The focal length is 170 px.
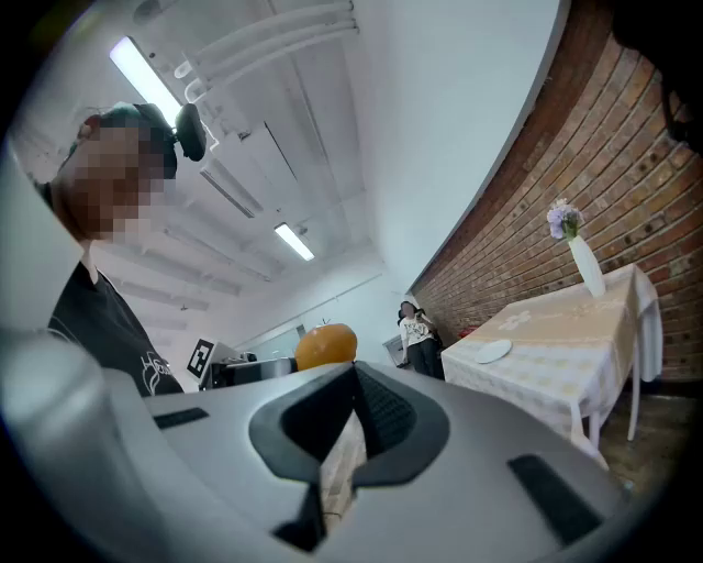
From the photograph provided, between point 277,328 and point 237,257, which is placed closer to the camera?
point 237,257

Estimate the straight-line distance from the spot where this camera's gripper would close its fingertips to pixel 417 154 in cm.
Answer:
148.1

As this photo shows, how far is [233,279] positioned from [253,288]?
2.078 feet

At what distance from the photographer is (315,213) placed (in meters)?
2.850

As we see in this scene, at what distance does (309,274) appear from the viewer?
4.276m

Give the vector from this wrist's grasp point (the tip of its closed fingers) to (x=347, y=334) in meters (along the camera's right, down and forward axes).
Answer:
(0.001, 0.006, 0.067)

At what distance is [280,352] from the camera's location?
12.799ft

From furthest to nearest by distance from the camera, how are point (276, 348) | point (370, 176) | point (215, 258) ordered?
point (276, 348) > point (215, 258) > point (370, 176)

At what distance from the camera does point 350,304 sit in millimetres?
3848

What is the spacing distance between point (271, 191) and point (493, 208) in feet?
6.819

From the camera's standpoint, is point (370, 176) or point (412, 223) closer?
point (412, 223)

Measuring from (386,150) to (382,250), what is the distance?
234.2 centimetres

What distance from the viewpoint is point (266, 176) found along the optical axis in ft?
4.745

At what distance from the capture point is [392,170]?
153.2 cm

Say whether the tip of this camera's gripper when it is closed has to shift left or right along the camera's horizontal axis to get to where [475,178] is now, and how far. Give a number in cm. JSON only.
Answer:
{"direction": "right", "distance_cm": 70.1}

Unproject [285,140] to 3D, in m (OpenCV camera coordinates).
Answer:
(-0.788, -1.620, 1.501)

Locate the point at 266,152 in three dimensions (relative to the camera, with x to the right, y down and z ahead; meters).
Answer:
(-0.807, -1.190, 1.213)

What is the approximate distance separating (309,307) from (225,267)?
226.5 cm

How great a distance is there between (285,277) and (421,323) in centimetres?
359.2

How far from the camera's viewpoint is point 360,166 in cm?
220.2

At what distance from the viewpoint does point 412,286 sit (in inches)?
119.25

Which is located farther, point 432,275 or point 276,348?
point 276,348

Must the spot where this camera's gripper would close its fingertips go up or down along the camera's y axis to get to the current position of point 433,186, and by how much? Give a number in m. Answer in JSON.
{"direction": "up", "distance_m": 0.783}

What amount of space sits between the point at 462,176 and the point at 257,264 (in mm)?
4063

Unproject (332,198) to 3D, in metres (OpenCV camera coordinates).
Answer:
(-0.358, -1.400, 2.660)

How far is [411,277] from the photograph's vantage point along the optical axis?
268.6 cm

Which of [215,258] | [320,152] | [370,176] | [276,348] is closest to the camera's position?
[320,152]
